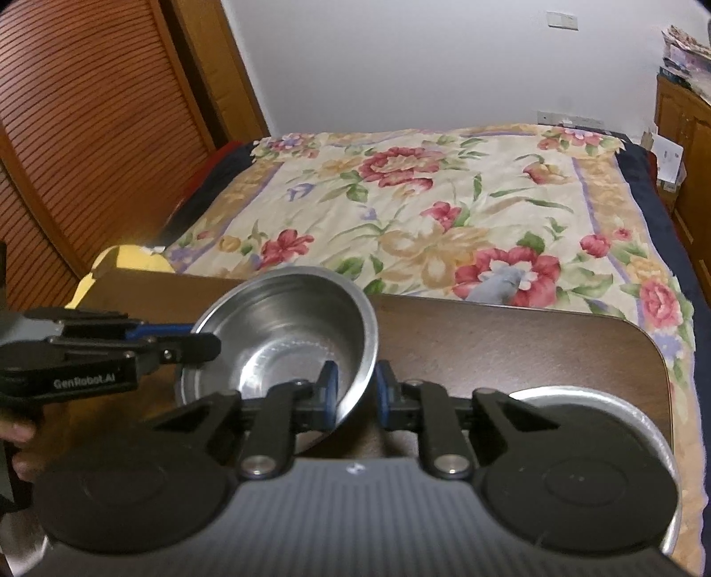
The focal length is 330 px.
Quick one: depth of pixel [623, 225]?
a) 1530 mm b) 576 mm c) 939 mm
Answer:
b
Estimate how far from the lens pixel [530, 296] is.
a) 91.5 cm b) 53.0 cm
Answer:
b
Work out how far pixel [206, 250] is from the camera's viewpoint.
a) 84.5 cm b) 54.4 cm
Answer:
a
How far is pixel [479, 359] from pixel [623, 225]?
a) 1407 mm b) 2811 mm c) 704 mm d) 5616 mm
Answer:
c
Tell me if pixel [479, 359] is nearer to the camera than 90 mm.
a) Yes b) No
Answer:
b
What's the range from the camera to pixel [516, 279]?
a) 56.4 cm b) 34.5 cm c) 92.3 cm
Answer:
a
